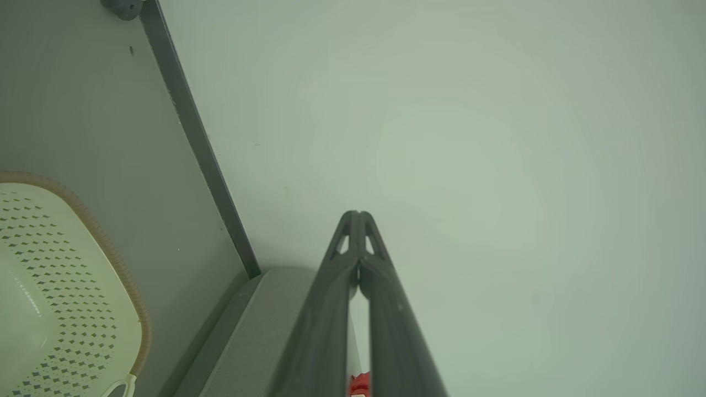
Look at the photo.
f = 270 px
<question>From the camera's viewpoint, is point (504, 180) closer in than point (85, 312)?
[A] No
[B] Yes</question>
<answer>A</answer>
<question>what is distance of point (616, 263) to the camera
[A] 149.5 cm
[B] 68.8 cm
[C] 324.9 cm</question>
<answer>B</answer>
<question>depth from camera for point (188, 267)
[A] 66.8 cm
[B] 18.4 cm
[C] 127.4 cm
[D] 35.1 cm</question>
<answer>A</answer>
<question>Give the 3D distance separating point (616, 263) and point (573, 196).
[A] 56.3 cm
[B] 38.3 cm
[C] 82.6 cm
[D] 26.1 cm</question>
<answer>D</answer>
